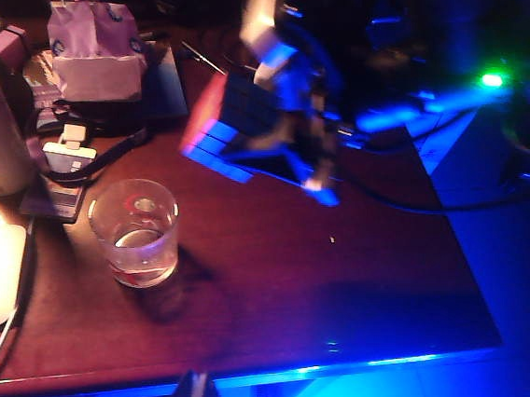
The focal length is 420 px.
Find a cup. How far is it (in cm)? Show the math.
Location: (132, 217)
Edge pixels: (118, 182), (164, 279)
Apparent size = sqrt((164 - 118)^2 + (279 - 182)^2) = 107 px
Real size: about 11.3 cm
Distance = focal length * real size / apparent size = 420 * 11.3 / 107 = 44.4 cm
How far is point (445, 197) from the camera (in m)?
1.54
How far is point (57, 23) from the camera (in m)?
0.56
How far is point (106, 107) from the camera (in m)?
0.56
